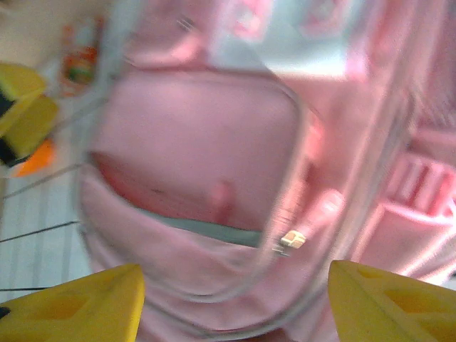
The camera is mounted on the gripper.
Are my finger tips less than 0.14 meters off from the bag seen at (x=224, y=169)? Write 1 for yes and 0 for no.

1

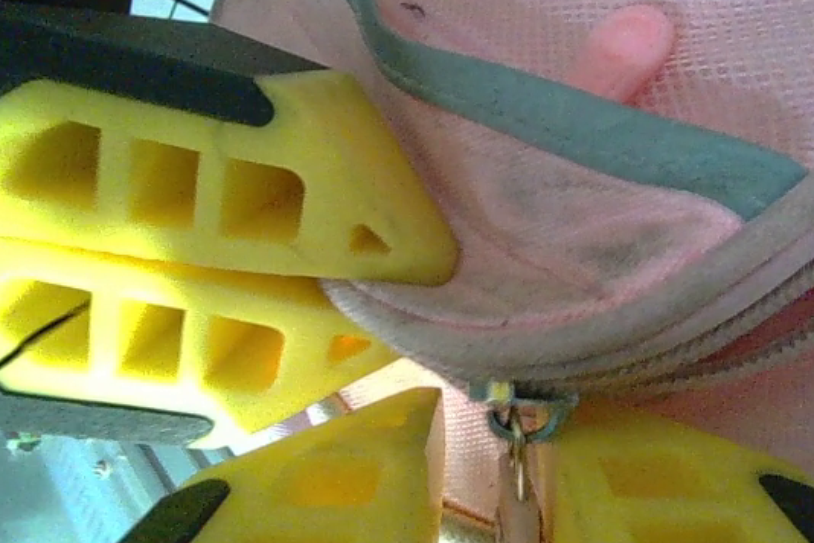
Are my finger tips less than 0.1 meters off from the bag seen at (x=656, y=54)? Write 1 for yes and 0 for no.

1

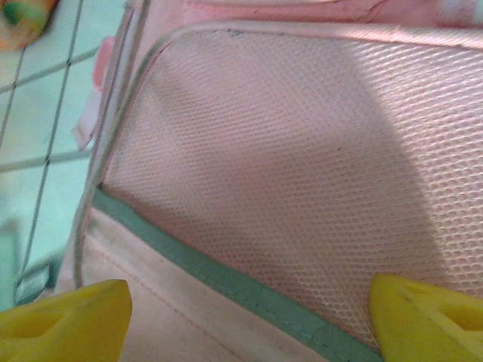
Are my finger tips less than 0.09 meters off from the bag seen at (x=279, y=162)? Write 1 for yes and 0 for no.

1

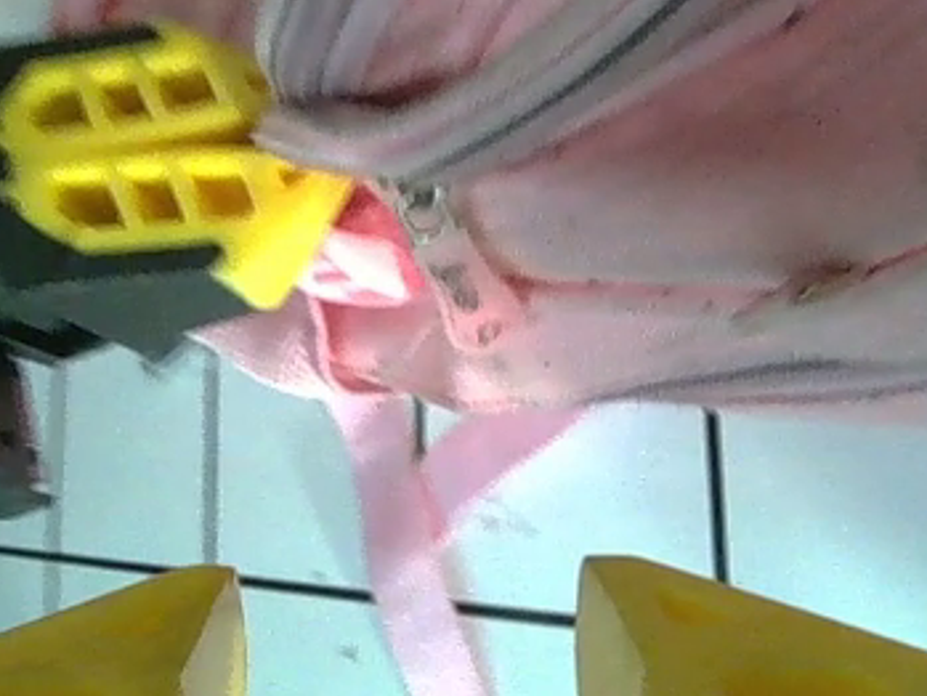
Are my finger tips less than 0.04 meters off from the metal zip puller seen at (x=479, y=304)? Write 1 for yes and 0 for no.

0

